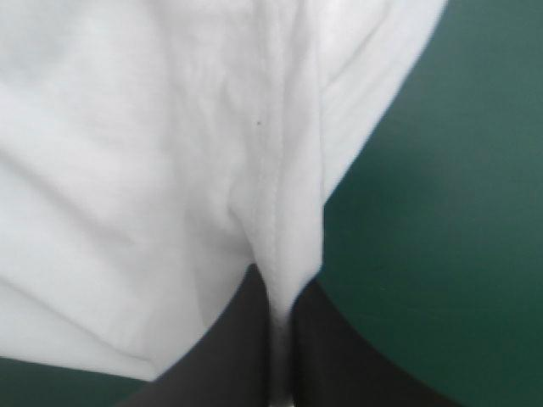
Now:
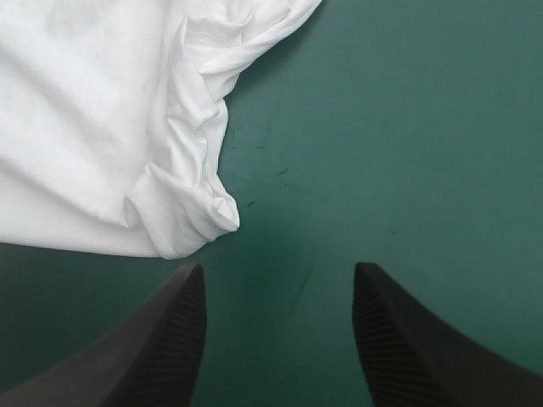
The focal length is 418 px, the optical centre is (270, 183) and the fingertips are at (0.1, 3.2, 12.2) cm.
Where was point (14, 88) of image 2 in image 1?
out of view
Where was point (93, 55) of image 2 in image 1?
[71, 109]
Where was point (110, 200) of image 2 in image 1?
[132, 323]
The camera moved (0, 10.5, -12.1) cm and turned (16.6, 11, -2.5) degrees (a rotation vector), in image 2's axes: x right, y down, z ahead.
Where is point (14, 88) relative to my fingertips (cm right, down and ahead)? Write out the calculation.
Same point in image 1: out of view, so can't triangulate
Depth ~ 28.7 cm
Right of the camera ~ -17.3 cm
Down from the camera ~ -6.5 cm
Offset = (right, down, depth) - fingertips = (-17.3, -6.5, 28.7) - (0.1, 3.2, 12.2) = (-17.4, -9.7, 16.5) cm
Would the fingertips close on that exact spot? no
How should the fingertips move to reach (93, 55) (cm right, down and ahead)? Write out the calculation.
Same point in image 1: (71, 109)
Lens distortion: small
Corrected for the turn = (71, 109) rotated by (-16.6, -11, 2.5) degrees = (-34, 218)
Disparity in y = 218 - 55 = 163 px
Pixels from centre = 218 - 183 = 35 px
Depth = (focal length * move down - pixels from centre * move ahead) / disparity = (418 * 10.5 - 35 * (-12.1)) / 163 = (4389 - (-423.5)) / 163 = 4812.5 / 163 = 29.5 cm
Right of the camera ~ -12.3 cm
Down from the camera ~ -9.0 cm
Offset = (right, down, depth) - fingertips = (-12.3, -9.0, 29.5) - (0.1, 3.2, 12.2) = (-12.4, -12.2, 17.3) cm
Would the fingertips close on that exact spot? no
